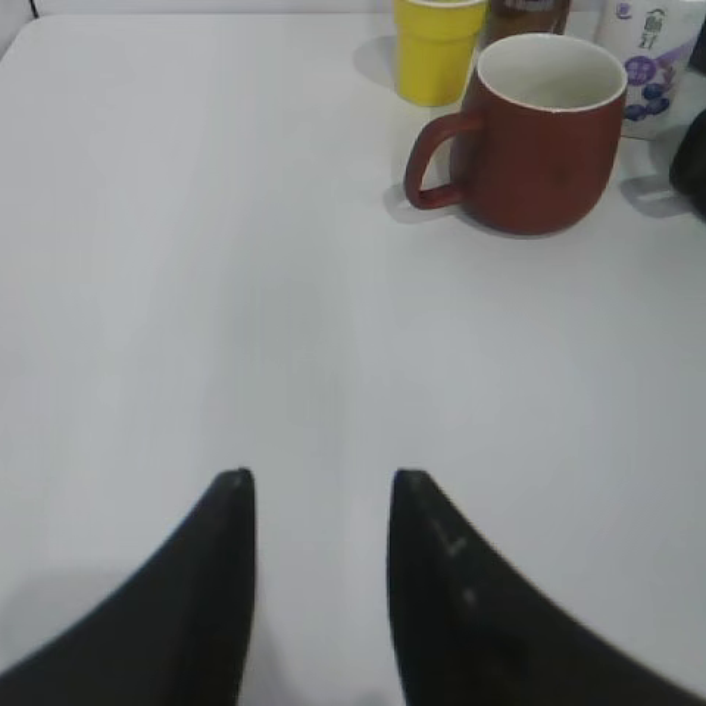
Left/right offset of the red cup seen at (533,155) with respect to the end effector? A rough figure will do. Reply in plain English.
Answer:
For the fingers to line up with the red cup seen at (533,155), the hand should shift 11 centimetres right.
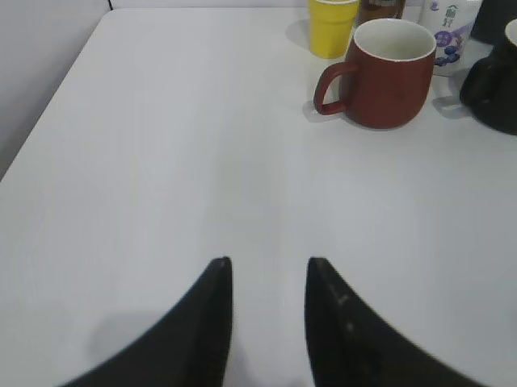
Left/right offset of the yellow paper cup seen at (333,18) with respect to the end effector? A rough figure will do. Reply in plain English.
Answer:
For the fingers to line up with the yellow paper cup seen at (333,18), the hand should shift 8 centimetres right.
